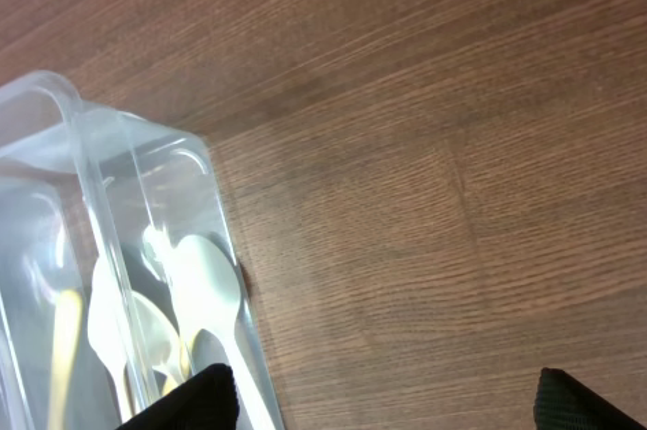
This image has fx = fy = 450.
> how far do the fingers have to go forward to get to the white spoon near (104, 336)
approximately 6.3 in
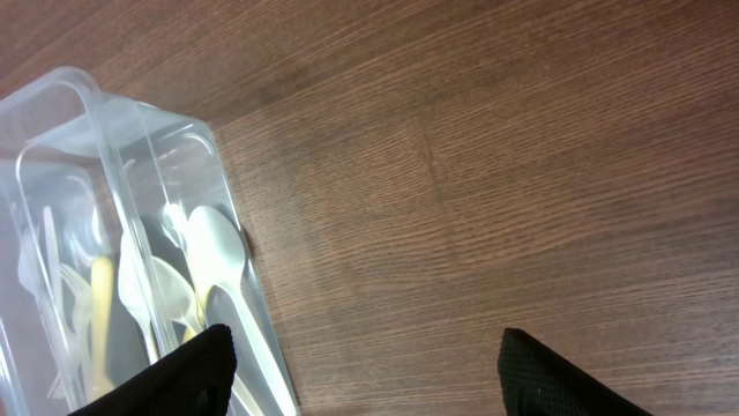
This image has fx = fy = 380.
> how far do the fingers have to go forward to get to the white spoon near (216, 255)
approximately 6.4 in
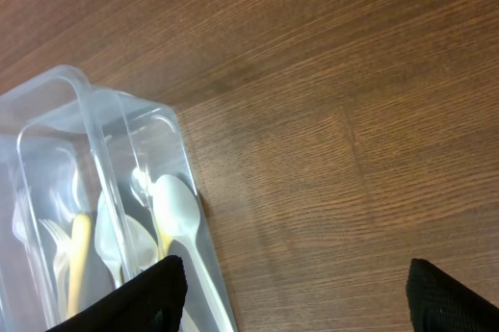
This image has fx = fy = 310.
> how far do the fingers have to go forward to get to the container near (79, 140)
approximately 8.9 in
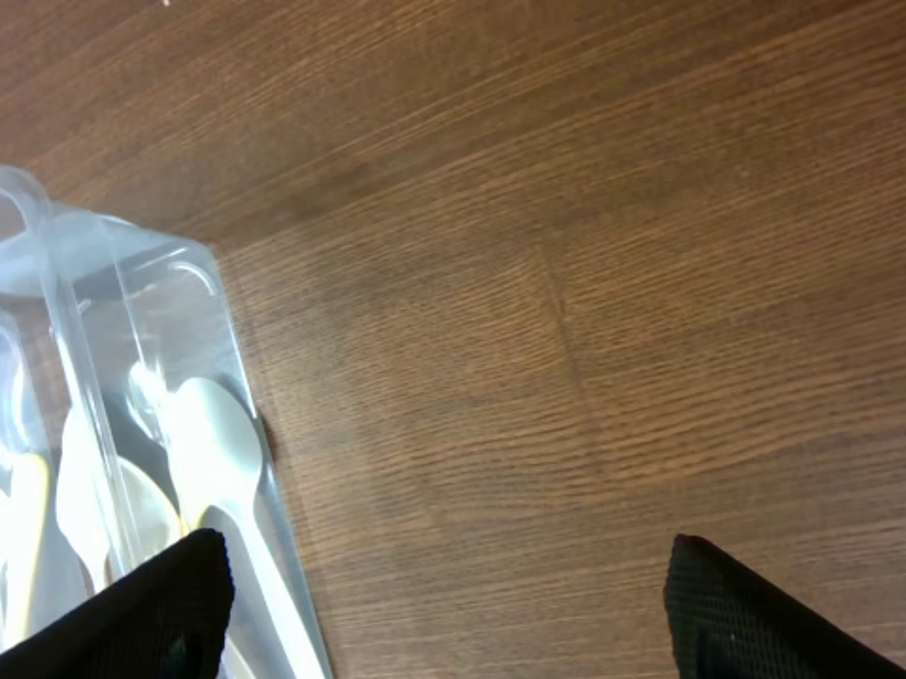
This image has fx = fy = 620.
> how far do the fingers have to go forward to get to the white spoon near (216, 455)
approximately 6.2 in
